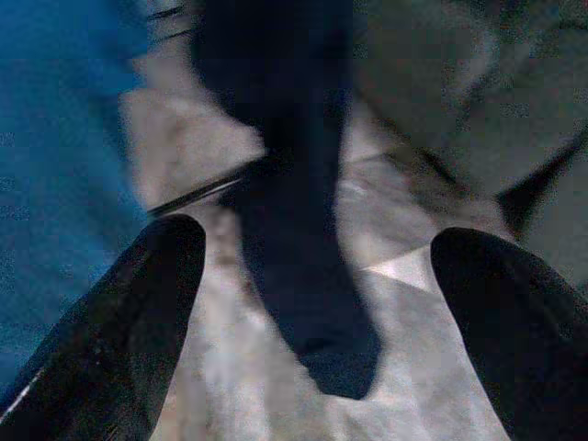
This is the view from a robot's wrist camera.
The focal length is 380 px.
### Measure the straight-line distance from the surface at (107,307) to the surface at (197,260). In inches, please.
They're about 1.5 inches apart.

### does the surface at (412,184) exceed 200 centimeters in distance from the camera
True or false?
False

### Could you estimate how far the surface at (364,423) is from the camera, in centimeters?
Roughly 70.7 centimeters from the viewpoint.

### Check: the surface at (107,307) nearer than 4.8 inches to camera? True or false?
True

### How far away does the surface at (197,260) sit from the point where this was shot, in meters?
It's 0.099 meters away.

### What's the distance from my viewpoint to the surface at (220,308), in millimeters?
796 millimeters.

